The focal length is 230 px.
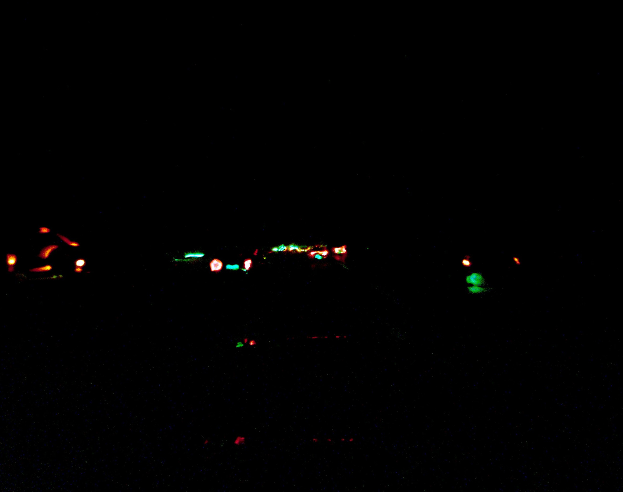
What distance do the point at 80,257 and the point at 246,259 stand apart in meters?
4.58

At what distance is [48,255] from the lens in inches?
233

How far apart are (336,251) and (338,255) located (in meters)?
0.72

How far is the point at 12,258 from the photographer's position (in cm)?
520

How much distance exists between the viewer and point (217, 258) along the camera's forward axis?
26.9 feet

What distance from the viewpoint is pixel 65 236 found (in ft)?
20.9

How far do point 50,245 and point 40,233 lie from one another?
0.34m

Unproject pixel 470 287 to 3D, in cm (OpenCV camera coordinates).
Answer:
(344, 94, 520)

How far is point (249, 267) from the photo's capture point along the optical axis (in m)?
8.35

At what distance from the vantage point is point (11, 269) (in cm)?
516

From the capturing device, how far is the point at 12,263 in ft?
17.0

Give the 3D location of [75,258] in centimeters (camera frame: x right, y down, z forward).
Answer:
(-673, 39, 652)

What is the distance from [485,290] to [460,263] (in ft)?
3.76

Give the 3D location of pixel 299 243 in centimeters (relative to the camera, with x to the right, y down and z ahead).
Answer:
(-438, -19, 6117)

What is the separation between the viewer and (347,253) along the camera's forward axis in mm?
37937

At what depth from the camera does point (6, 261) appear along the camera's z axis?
16.8 ft
